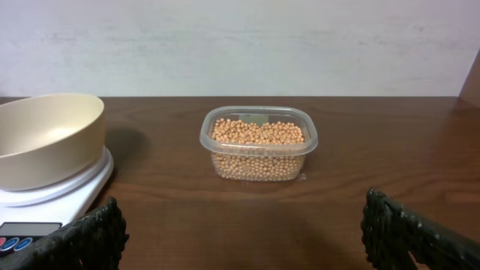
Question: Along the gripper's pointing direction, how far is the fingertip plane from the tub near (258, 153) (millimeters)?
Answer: 193 millimeters

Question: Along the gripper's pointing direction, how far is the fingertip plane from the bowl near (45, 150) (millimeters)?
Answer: 148 millimeters

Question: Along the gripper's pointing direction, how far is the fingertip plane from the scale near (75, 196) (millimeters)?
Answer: 167 millimeters

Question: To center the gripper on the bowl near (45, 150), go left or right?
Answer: left

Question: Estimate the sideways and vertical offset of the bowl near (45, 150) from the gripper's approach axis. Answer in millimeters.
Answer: left by 202 millimeters and down by 49 millimeters

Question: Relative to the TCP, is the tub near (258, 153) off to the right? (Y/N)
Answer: Y

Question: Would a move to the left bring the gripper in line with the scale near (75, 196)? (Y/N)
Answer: Y

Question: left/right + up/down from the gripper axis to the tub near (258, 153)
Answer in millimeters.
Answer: right by 24 millimeters and down by 76 millimeters

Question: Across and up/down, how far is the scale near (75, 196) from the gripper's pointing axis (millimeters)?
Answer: left by 203 millimeters and down by 124 millimeters

